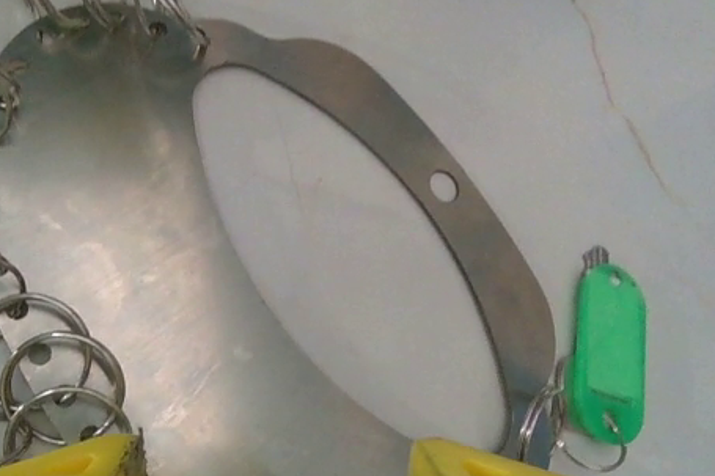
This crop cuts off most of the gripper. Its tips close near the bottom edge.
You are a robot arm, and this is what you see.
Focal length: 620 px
1. Left of the end effector or right of it, where's the green tag? Answer in a sentence.
Relative to the end effector, the green tag falls on the right.
2. If the hand keeps moving straight where it points, how far until the fingertips are level with the metal plate seen at (274, 472), in m? Answer in a sentence.
Only counting the approach direction, the metal plate seen at (274, 472) is forward of the fingertip plane by 0.027 m.
3. Is the robot's tool lined up with the metal plate seen at (274, 472), allowing 0.02 m of error? Yes or no?
no
4. How far ahead of your fingertips is the green tag, counting only the way the gripper faces, in m? Answer in a sentence.
The approach-axis offset between the TCP and the green tag is 0.061 m.
